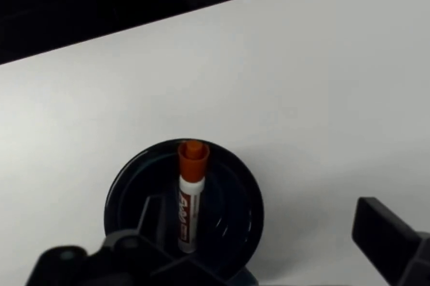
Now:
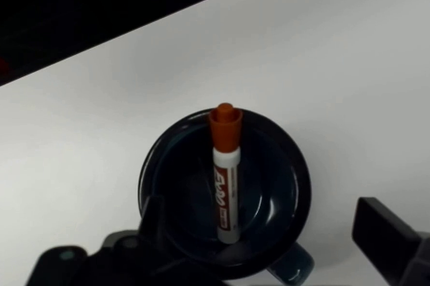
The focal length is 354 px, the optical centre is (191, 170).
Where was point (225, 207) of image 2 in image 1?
[186, 224]
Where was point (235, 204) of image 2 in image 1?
[195, 223]
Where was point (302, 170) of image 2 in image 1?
[258, 204]
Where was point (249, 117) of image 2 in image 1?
[217, 151]
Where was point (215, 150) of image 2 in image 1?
[181, 178]
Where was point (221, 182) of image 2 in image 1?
[184, 204]
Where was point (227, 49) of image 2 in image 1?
[210, 63]
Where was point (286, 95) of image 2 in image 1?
[260, 116]
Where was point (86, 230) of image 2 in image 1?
[53, 223]
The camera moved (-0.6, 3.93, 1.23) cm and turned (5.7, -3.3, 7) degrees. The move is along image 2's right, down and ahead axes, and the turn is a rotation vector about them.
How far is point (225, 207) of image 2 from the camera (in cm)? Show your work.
Same point in image 1: (186, 224)
Lens distortion: small
Without the rotation = (186, 224) rotated by (-5.7, 3.3, -7) degrees = (215, 260)
Disparity in y = 260 − 207 = 53 px
Pixels from centre = 260 − 170 = 90 px
Depth = (focal length × move down − pixels from centre × move ahead) ÷ disparity = (354 × 3.93 − 90 × 1.23) ÷ 53 = (1391.22 − 110.7) ÷ 53 = 1280.52 ÷ 53 = 24.2 cm
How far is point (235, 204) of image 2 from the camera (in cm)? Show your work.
Same point in image 1: (195, 223)
Lens distortion: small
Without the rotation = (195, 223) rotated by (-5.7, 3.3, -7) degrees = (224, 258)
Disparity in y = 258 − 204 = 54 px
Pixels from centre = 258 − 170 = 88 px
Depth = (focal length × move down − pixels from centre × move ahead) ÷ disparity = (354 × 3.93 − 88 × 1.23) ÷ 54 = (1391.22 − 108.24) ÷ 54 = 1282.98 ÷ 54 = 23.8 cm
